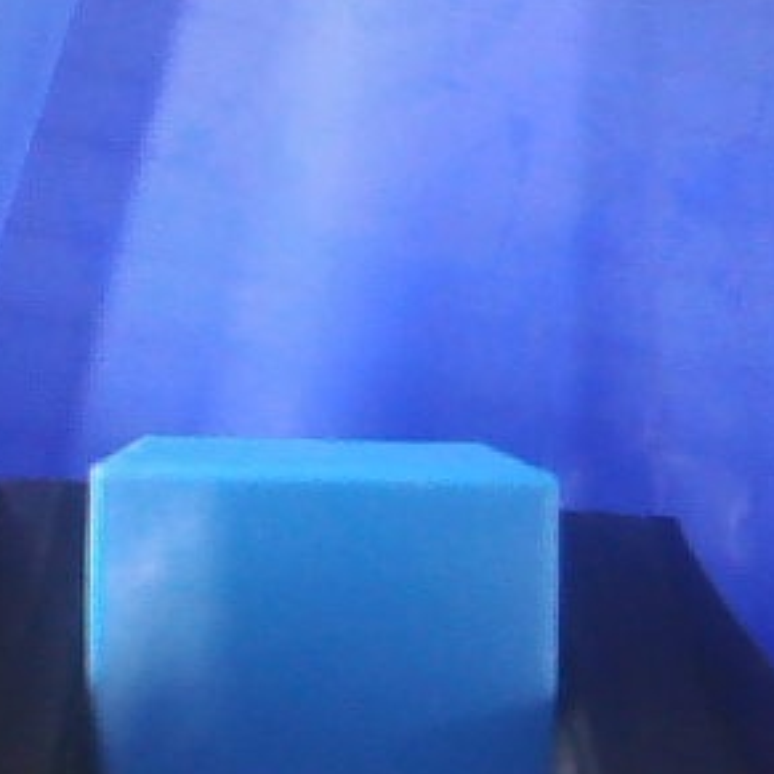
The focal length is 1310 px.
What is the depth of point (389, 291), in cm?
37.8
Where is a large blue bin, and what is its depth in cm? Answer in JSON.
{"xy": [655, 115], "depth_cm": 44.0}
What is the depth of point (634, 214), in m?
0.41
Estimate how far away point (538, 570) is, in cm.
9.6
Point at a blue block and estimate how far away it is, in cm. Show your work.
Pixel: (325, 615)
Edges: (93, 689), (553, 697)
Span in the image = sqrt((553 - 93)^2 + (697 - 689)^2) = 460 px
Physical span: about 3.3 cm
Distance = focal length * physical span / span in the image = 1310 * 3.3 / 460 = 9.4 cm
